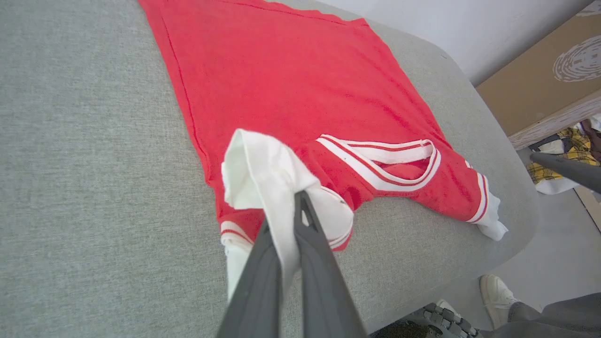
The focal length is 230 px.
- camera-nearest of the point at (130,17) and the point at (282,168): the point at (282,168)
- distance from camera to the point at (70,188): 138 mm
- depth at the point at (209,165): 172 mm
